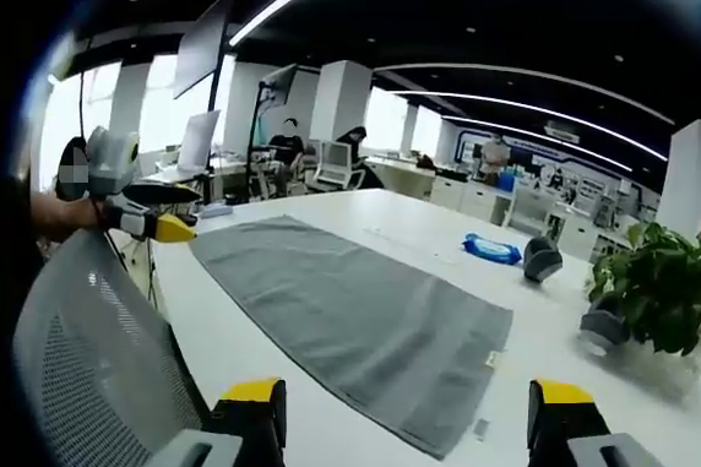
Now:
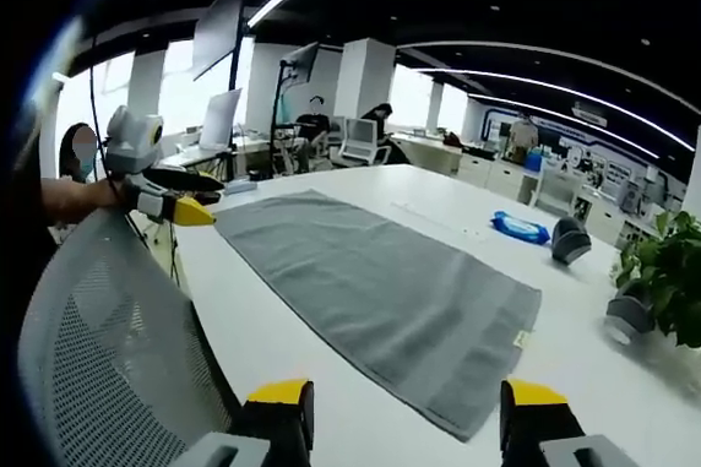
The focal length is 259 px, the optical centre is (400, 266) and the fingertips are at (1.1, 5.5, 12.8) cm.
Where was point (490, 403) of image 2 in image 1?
[463, 423]
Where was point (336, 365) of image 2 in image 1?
[309, 388]
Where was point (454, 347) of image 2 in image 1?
[425, 369]
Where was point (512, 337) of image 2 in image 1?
[484, 358]
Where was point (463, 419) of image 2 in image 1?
[437, 439]
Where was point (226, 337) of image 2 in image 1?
[202, 359]
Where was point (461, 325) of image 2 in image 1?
[432, 348]
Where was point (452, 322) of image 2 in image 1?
[424, 345]
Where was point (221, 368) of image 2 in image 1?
[198, 390]
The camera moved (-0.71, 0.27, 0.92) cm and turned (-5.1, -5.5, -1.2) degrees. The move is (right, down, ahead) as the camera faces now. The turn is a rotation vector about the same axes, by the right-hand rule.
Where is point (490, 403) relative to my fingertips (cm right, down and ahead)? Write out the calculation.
Same point in image 1: (463, 423)
Lens distortion: too large to triangulate
Depth by eye ≈ 23.9 cm
Right of the camera ≈ 9.8 cm
Down from the camera ≈ 14.8 cm
Offset = (right, down, depth) - fingertips = (9.8, 14.8, 23.9) - (1.1, 5.5, 12.8) = (8.7, 9.3, 11.1) cm
Between the fingers? no
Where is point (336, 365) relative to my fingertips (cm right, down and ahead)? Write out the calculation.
Same point in image 1: (309, 388)
Lens distortion: too large to triangulate
Depth by eye ≈ 26.1 cm
Right of the camera ≈ -6.9 cm
Down from the camera ≈ 10.8 cm
Offset = (right, down, depth) - fingertips = (-6.9, 10.8, 26.1) - (1.1, 5.5, 12.8) = (-8.0, 5.3, 13.3) cm
Between the fingers? no
